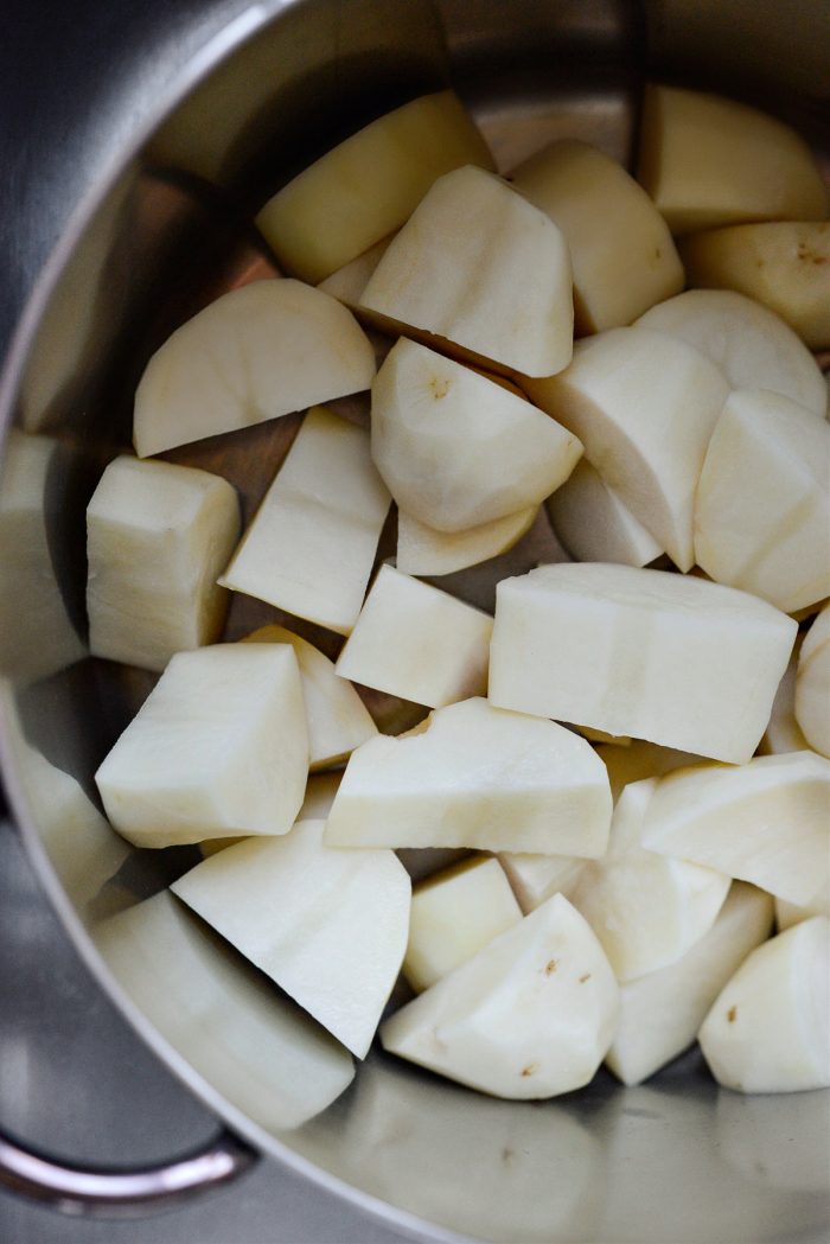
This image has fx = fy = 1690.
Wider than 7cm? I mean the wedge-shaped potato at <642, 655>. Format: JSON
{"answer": false}
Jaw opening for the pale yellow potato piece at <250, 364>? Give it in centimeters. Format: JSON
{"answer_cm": 2.6}
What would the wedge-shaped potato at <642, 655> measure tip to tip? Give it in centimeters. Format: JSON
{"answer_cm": 5.5}
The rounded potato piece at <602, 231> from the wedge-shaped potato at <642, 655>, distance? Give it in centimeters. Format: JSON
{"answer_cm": 8.6}
